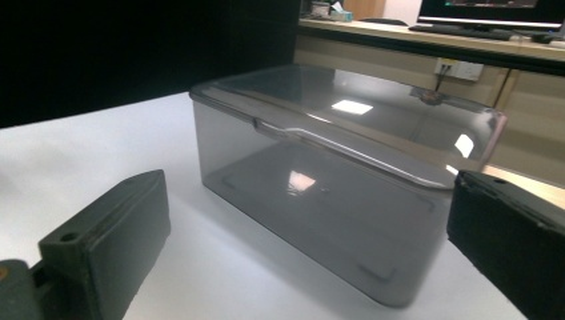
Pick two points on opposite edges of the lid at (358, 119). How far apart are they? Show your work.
True size ~ 21.9 cm
Edge pixels: (217, 81), (490, 155)
Apparent size = sqrt((490 - 217)**2 + (155 - 81)**2) = 283 px
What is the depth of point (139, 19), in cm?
108.2
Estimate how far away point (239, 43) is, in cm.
149.9
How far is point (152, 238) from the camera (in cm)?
7.9
